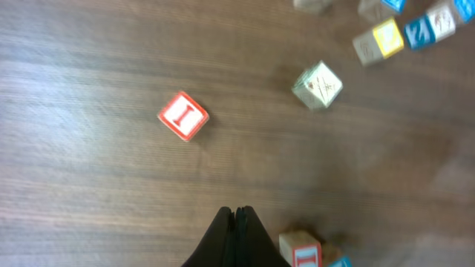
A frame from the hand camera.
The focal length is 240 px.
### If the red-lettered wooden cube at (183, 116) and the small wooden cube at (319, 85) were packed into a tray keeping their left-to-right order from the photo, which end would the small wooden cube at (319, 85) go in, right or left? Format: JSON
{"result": "right"}

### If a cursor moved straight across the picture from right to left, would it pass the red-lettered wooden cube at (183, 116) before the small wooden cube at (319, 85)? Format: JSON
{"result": "no"}

